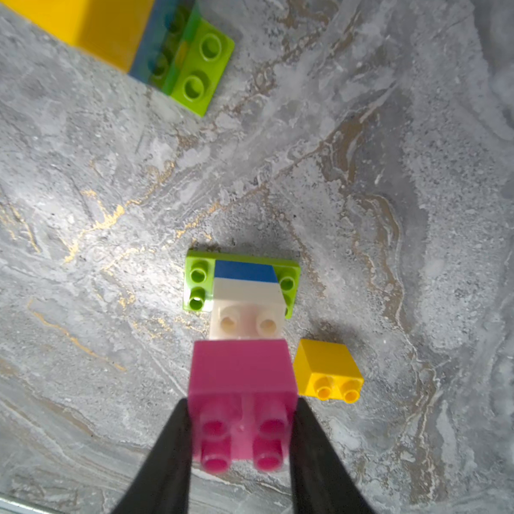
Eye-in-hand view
- the pink brick at [241, 381] - width (m): 0.031
- sensor-to-pink brick at [241, 381] distance (m): 0.084
- the yellow brick at [327, 372] depth (m): 0.164
